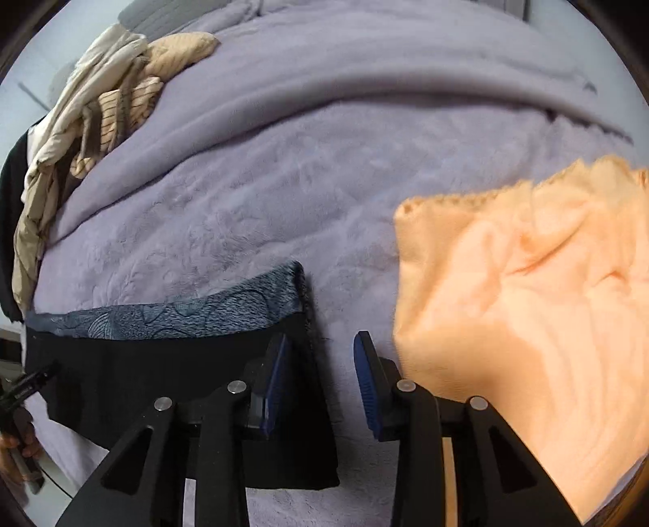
The 3D distance between the spot at (217,111) and the spot at (132,200) comes to five inches.
The 3D distance between the spot at (439,450) and the spot at (198,171) comes to eight inches.
The 3D distance between the spot at (121,188) and the spot at (398,390) comes to twelve inches.
Of the spot at (198,171) and the spot at (389,405), the shallower in depth is the spot at (389,405).
Along the camera's viewing axis, the spot at (121,188) is eight inches out.
Between the spot at (217,111) and the spot at (439,450), the greater distance from the camera belongs to the spot at (217,111).
